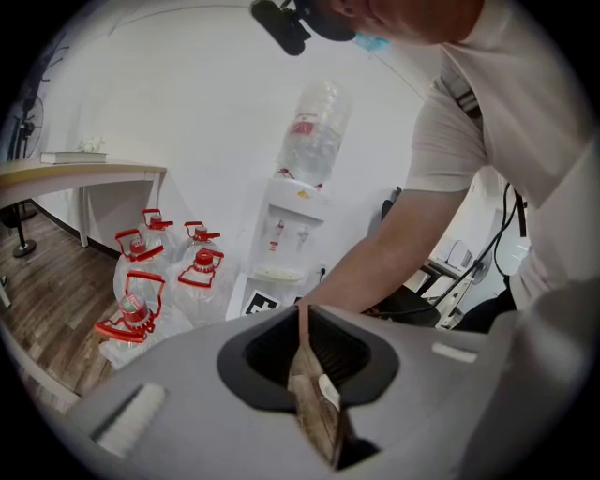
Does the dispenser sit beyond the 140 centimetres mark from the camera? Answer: No.
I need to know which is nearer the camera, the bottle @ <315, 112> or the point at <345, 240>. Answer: Should be the bottle @ <315, 112>.
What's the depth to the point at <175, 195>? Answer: Somewhere near 66.0 centimetres.
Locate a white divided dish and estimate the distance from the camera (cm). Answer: I can't tell, because I don't see any white divided dish.
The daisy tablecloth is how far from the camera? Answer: This photo doesn't show any daisy tablecloth.
